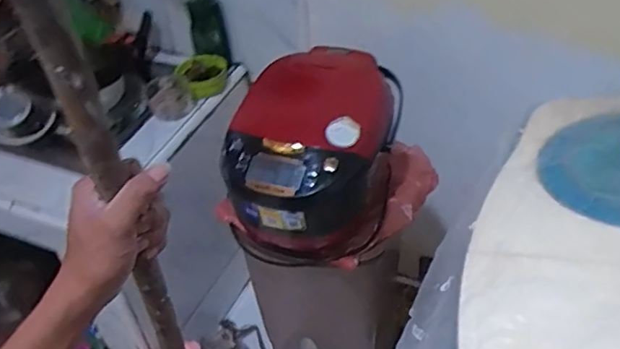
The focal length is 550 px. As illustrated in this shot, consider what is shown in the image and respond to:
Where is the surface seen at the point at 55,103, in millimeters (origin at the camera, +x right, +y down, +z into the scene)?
(-583, -162, 1290)

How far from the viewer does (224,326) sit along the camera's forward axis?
162.2 cm

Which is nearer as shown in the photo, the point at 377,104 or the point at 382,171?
the point at 377,104

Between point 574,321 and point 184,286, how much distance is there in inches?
41.55

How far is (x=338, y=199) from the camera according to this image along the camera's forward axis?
86.3cm

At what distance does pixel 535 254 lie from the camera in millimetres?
731

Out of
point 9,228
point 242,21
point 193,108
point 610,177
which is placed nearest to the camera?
point 610,177

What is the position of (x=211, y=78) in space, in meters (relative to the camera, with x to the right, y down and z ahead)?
(-0.241, -0.235, 1.366)

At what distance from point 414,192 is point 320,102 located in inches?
10.49

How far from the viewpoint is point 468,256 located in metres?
0.763

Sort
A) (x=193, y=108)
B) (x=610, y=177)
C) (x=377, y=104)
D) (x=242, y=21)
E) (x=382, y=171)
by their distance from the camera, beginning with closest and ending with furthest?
(x=610, y=177), (x=377, y=104), (x=382, y=171), (x=193, y=108), (x=242, y=21)

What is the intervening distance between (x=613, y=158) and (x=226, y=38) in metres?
0.999

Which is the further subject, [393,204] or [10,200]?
[10,200]

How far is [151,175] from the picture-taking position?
0.431 metres

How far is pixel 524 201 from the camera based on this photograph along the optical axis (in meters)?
0.800

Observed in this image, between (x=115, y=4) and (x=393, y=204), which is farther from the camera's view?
(x=115, y=4)

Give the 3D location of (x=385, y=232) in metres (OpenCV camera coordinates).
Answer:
(0.139, 0.106, 1.012)

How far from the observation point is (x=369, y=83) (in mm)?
969

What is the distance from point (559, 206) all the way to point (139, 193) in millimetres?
600

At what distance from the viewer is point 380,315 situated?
49.91 inches

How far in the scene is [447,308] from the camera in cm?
71.7

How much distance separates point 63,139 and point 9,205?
229 mm

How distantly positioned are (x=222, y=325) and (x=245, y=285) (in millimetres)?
150
